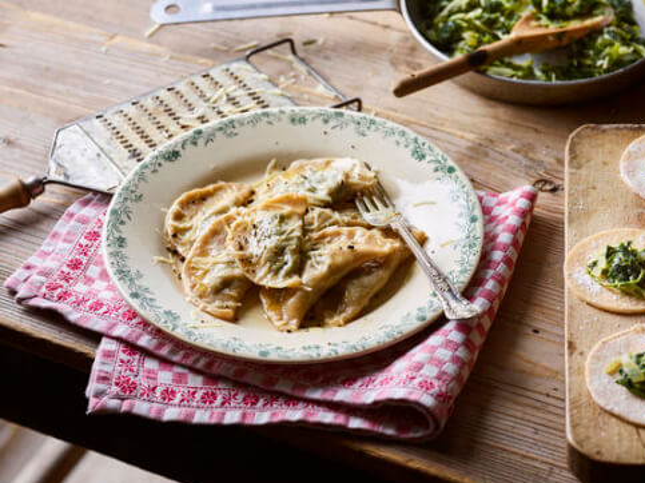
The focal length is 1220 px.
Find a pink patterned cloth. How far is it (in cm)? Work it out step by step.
Pixel: (258, 387)
Opposite edges: (18, 299), (474, 355)
Span in pixels = √((474 - 18)² + (355 - 299)²) = 459 px
Physical span ≈ 30.5 cm
Distance from the camera = focal length × physical span / span in pixels = 1220 × 30.5 / 459 = 81.1 cm
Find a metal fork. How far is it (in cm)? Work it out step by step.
Pixel: (395, 220)
Opposite edges: (365, 191), (470, 318)
Span in pixels = √((470 - 365)² + (318 - 191)²) = 165 px
Physical span ≈ 11.9 cm
Distance from the camera = focal length × physical span / span in pixels = 1220 × 11.9 / 165 = 88.0 cm
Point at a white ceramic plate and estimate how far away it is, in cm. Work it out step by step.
Pixel: (249, 163)
Opposite edges: (104, 243), (478, 214)
Span in pixels = √((478 - 104)² + (243 - 214)²) = 375 px
Physical span ≈ 27.4 cm
Distance from the camera = focal length × physical span / span in pixels = 1220 × 27.4 / 375 = 89.1 cm
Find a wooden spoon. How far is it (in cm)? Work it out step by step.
Pixel: (504, 47)
Opposite edges: (394, 87), (610, 12)
Span in pixels = √((610 - 394)² + (87 - 12)²) = 229 px
Physical span ≈ 18.5 cm
Distance from the camera = focal length × physical span / span in pixels = 1220 × 18.5 / 229 = 98.6 cm
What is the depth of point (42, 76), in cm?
106.3
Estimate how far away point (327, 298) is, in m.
0.851
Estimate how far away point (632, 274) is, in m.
0.809
